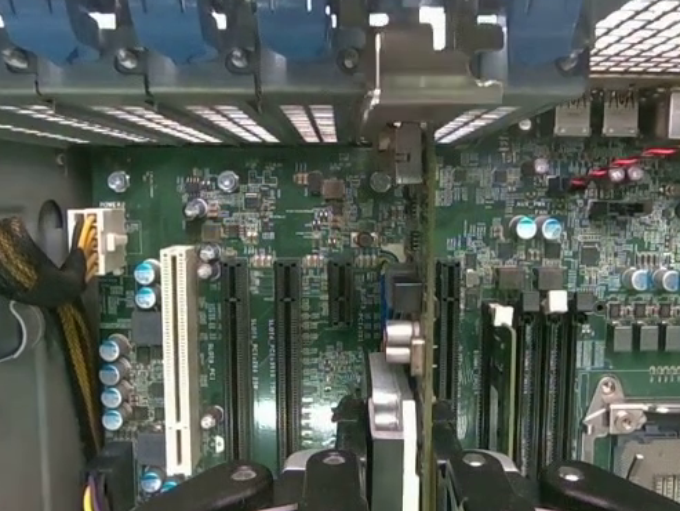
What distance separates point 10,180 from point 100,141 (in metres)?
0.03

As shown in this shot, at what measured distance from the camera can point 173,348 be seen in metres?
0.20

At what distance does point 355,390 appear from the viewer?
21.8cm

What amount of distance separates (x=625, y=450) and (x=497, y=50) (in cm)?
18.9

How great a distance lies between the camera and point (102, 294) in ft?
0.71

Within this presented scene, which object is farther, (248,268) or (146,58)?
(248,268)

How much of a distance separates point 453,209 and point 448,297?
3.4 centimetres

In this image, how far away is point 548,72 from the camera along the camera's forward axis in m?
0.10

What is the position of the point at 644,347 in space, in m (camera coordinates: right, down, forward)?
(0.119, 0.036, 0.208)

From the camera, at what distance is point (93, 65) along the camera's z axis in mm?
100

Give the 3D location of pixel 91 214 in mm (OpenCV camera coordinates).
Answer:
(-86, -14, 190)

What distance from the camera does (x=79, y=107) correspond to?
115 mm

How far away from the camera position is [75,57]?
0.10 m

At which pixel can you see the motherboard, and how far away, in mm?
[322,245], 213 mm

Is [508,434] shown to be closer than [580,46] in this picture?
No

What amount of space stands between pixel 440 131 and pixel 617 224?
0.10 meters

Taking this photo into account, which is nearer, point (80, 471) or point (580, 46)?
point (580, 46)

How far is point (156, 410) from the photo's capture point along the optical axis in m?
0.22

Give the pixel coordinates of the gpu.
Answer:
[392, 438]
